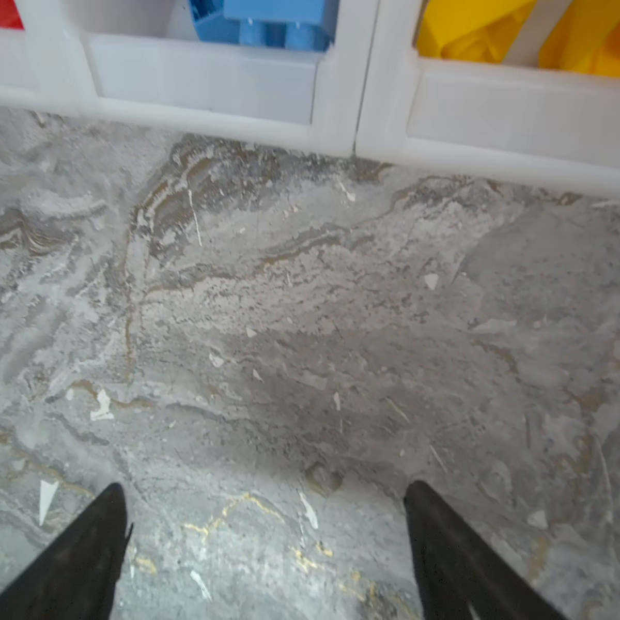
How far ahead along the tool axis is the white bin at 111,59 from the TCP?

About 96 millimetres.

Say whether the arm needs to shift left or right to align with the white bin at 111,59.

Left.

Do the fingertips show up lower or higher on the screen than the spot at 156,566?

Higher.

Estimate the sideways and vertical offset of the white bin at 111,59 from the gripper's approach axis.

Left: 56 millimetres; up: 106 millimetres.

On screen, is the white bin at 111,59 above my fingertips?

Yes.

